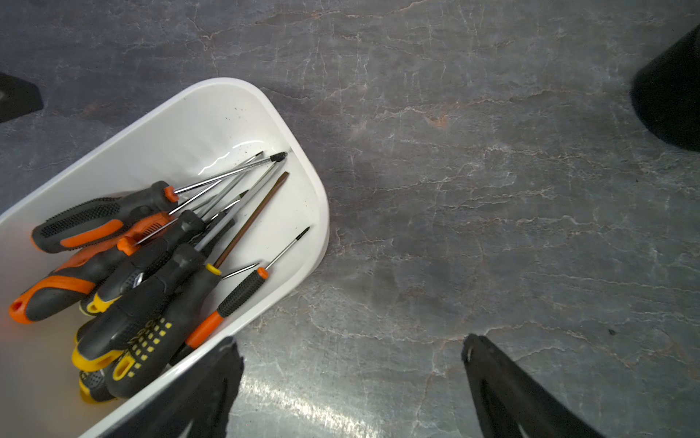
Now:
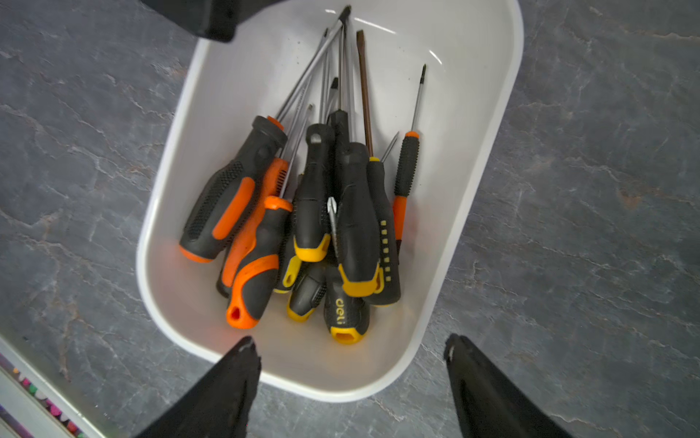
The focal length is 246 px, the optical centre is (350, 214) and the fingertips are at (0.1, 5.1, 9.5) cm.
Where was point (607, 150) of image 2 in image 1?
[404, 95]
